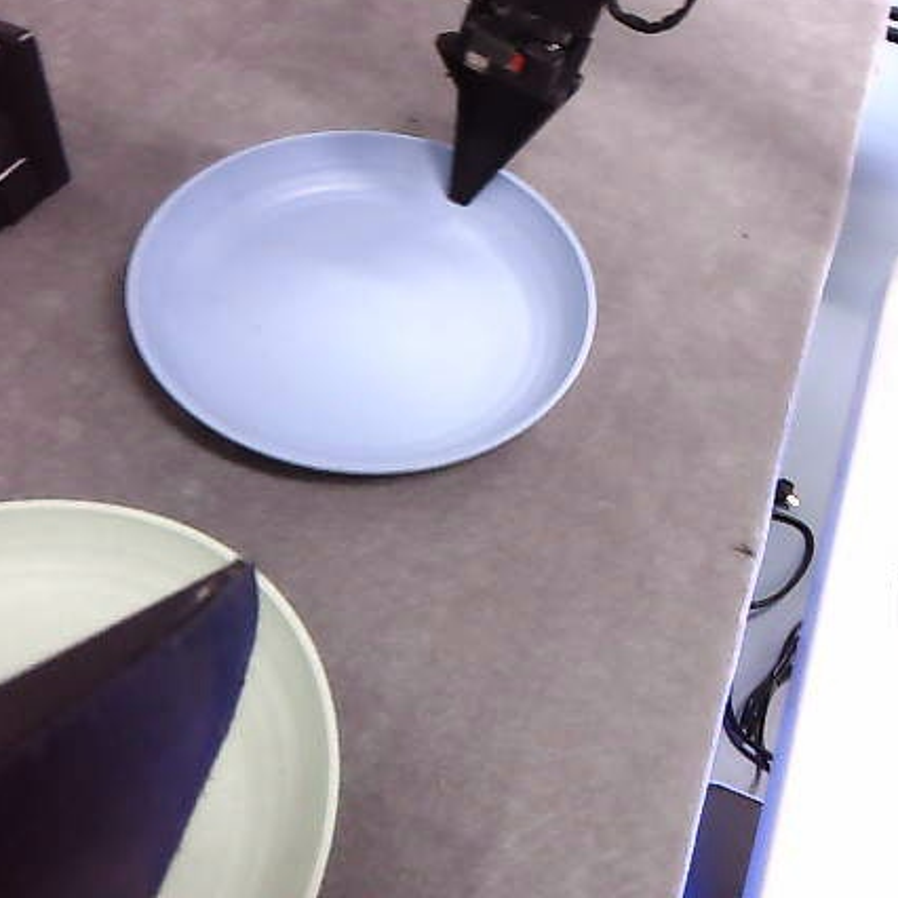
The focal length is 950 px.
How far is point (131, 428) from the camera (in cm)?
38.5
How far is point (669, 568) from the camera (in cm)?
38.8
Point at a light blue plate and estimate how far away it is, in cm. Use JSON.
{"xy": [350, 323], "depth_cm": 43.8}
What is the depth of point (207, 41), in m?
0.554
